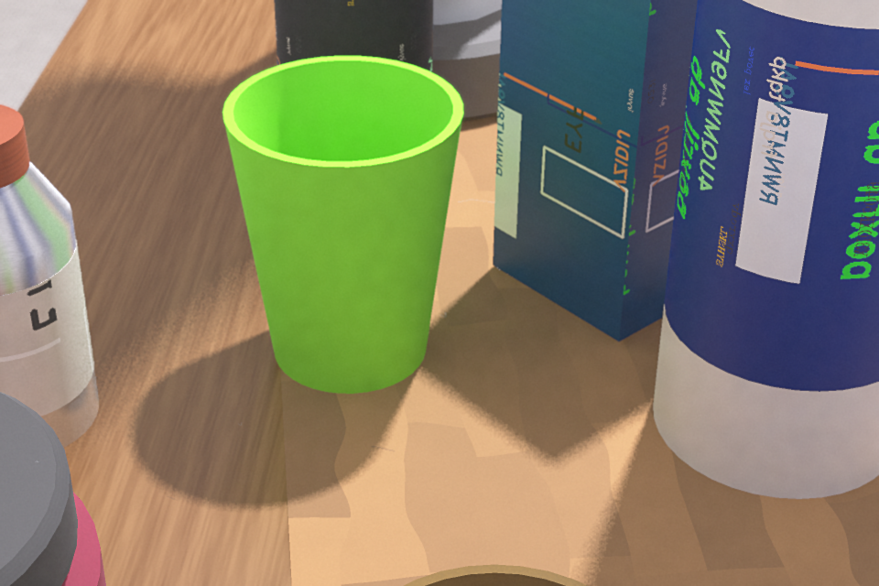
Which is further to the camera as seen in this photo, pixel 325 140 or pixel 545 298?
pixel 545 298

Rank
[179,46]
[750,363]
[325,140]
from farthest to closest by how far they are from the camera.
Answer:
[179,46] > [325,140] > [750,363]

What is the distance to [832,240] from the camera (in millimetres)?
407

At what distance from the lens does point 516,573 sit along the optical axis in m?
0.39

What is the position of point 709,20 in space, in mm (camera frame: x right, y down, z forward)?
(70, -71, 403)

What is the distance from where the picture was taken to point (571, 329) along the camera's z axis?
0.53 m

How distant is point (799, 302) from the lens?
419mm

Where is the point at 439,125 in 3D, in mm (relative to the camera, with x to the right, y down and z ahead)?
(0, -52, 485)

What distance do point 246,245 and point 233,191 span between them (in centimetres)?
4.0

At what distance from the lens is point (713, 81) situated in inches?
16.00

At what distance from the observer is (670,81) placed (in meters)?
0.48

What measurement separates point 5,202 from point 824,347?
230 millimetres

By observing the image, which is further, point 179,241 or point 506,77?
point 179,241

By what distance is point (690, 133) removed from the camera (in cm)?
42.5

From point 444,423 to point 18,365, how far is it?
0.427 ft

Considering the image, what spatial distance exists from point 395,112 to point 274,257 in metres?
0.07

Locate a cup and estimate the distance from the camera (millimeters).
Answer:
[346, 218], 450 millimeters

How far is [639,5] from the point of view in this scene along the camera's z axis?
45.6 centimetres
